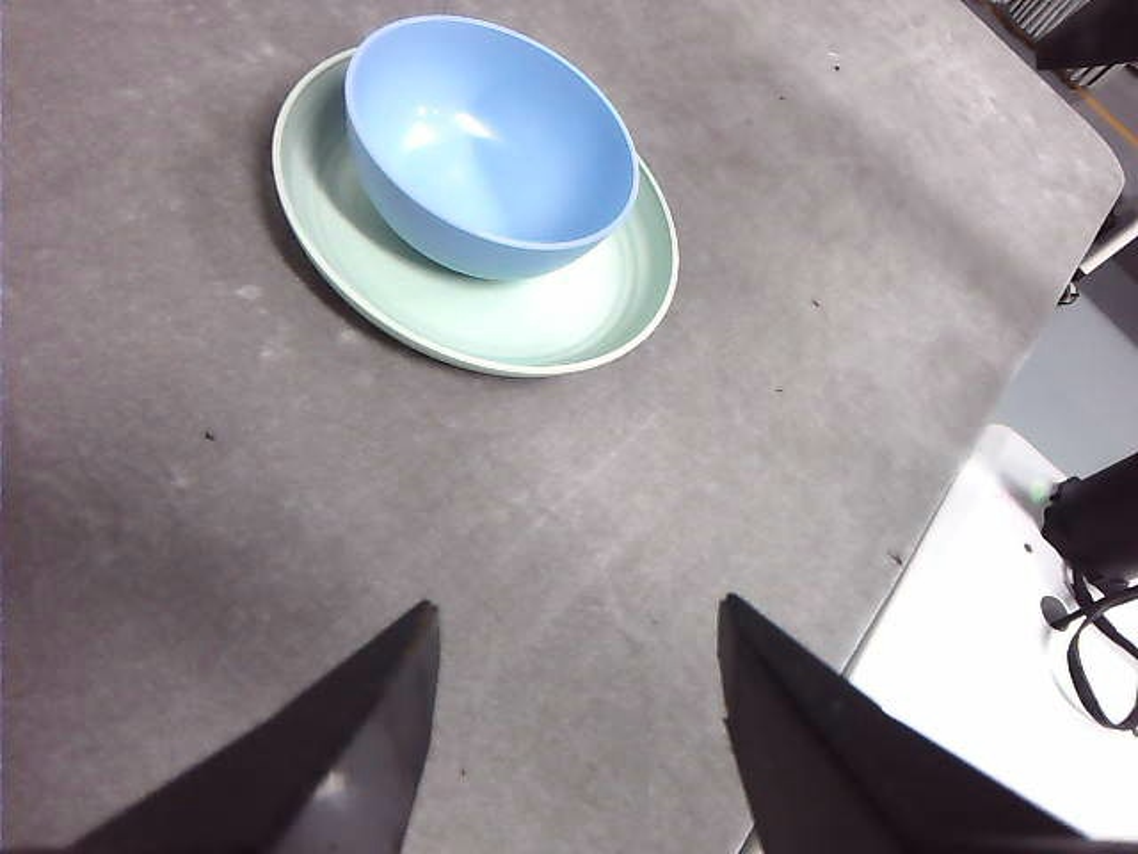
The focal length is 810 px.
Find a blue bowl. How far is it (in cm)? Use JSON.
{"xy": [491, 152], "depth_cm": 42.2}
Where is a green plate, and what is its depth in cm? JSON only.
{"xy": [571, 319], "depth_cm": 39.9}
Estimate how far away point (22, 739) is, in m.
0.24
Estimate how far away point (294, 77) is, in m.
0.41
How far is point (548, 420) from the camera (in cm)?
37.1
